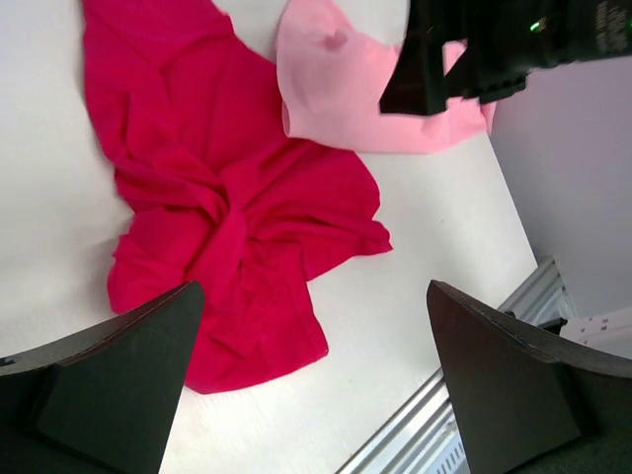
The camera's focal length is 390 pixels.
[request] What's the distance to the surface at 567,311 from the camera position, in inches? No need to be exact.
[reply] It's about 31 inches away.
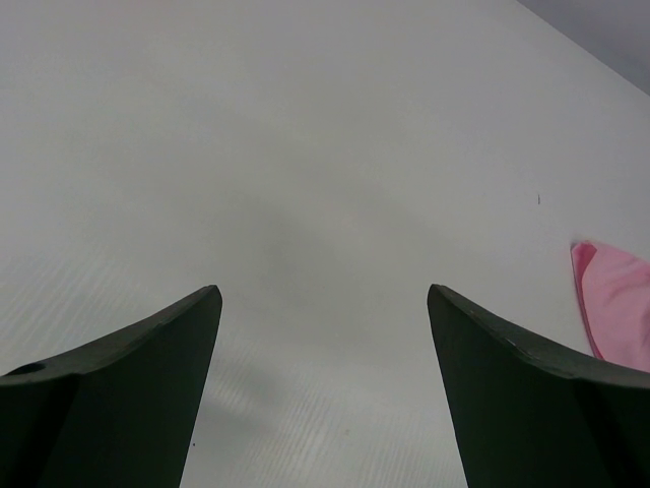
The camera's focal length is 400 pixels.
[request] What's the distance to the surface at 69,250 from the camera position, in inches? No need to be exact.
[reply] It's about 10 inches away.
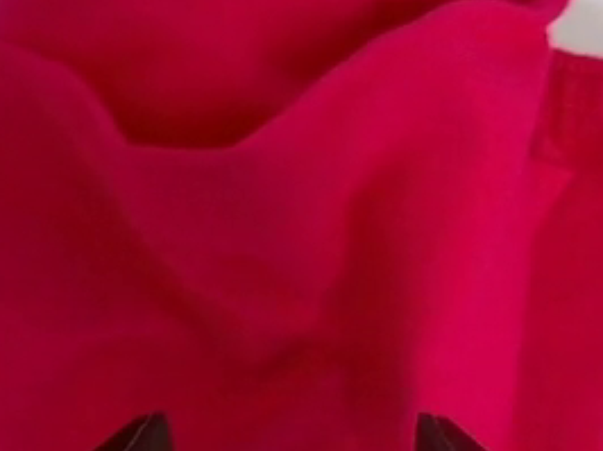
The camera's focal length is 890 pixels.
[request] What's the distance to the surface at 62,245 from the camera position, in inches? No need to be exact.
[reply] It's about 7 inches away.
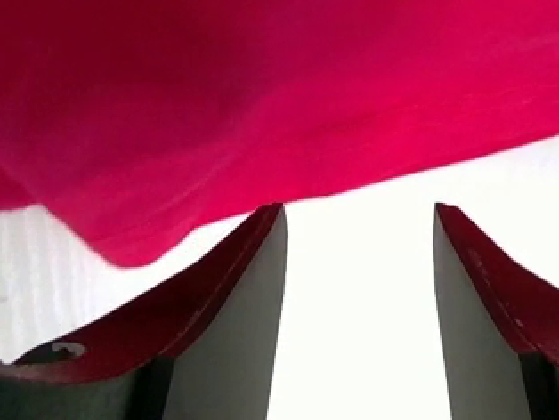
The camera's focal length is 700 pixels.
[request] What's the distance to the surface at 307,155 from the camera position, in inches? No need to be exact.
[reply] It's about 7 inches away.
